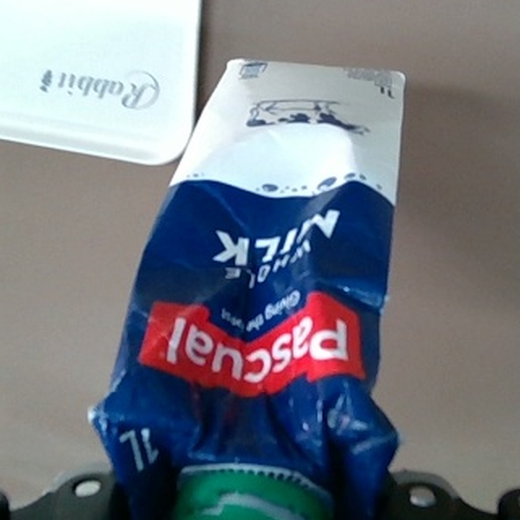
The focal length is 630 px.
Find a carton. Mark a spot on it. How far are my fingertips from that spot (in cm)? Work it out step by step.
Where the fingertips would meet: pixel (259, 441), depth ~ 16.4 cm
Carton: pixel (272, 326), depth ~ 13.5 cm
Ahead = object depth - fingertip depth = 13.5 - 16.4 = -2.9 cm
Right of the fingertips ~ 0.5 cm
Down from the fingertips ~ -3.5 cm
Total distance = sqrt(ahead**2 + right**2 + down**2) = sqrt((-2.9)**2 + 0.5**2 + (-3.5)**2) = 4.6 cm
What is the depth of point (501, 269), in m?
0.454
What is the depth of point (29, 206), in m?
0.495
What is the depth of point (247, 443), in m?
0.118
